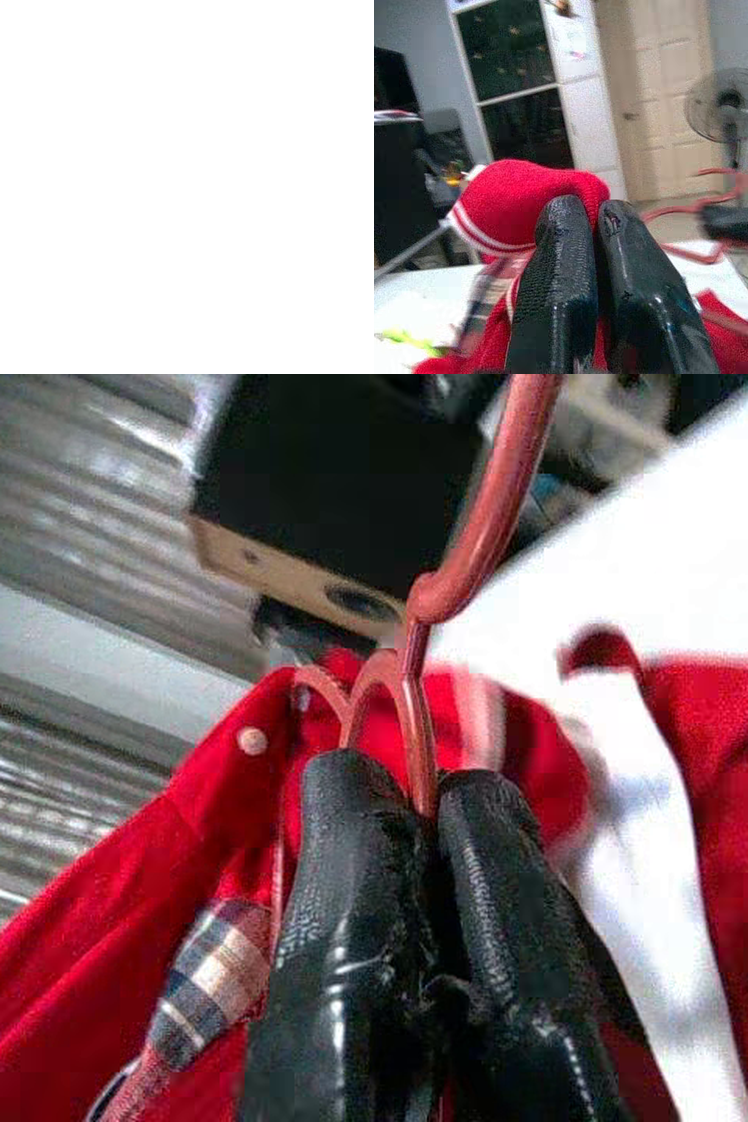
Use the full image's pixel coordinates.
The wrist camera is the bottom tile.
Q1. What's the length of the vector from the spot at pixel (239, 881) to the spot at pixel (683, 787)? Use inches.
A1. Just about 6.4 inches.

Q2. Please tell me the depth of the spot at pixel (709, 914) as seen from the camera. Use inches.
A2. About 7.6 inches.

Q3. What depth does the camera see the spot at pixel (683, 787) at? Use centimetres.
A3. I'd say 21.0 centimetres.

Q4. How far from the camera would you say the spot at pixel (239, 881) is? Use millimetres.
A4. About 241 millimetres.

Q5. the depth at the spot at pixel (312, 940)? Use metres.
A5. It's 0.060 metres away.

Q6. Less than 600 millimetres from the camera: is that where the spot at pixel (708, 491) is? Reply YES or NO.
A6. YES.

